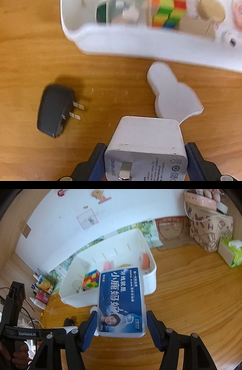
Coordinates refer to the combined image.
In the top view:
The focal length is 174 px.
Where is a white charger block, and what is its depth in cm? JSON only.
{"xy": [147, 153], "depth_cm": 9.3}
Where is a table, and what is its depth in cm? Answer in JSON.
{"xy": [3, 54], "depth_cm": 17.9}
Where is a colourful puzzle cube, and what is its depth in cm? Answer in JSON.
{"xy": [168, 1], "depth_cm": 18.3}
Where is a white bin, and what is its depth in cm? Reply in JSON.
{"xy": [172, 49], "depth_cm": 18.7}
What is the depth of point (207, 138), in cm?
24.3
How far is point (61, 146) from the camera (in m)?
0.194
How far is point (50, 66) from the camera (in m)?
0.198
